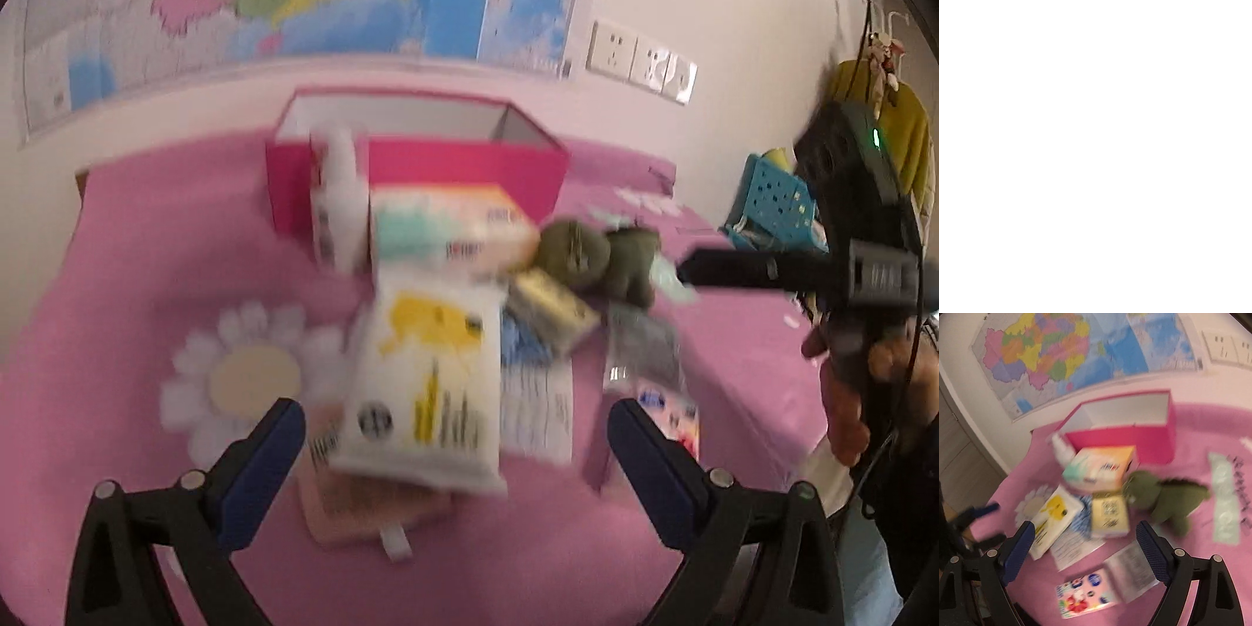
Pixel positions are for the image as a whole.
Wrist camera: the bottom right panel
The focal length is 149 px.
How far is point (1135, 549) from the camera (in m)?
0.178
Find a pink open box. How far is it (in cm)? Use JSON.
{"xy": [1123, 438], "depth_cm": 26.0}
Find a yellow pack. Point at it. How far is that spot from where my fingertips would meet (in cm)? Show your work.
Where the fingertips would meet: at (1087, 523), depth ≈ 12.9 cm
Yellow pack: at (1109, 515), depth ≈ 21.0 cm
Forward = object depth − fingertip depth = 21.0 − 12.9 = 8.1 cm
Right of the fingertips ≈ 3.3 cm
Down from the fingertips ≈ 1.2 cm
Straight-line distance = √(forward² + right² + down²) = √(8.1² + 3.3² + 1.2²) = 8.8 cm
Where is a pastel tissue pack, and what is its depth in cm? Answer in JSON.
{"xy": [1099, 467], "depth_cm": 25.3}
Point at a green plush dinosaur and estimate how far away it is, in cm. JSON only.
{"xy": [1164, 498], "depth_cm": 17.0}
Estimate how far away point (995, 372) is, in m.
0.484
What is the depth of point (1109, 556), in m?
0.193
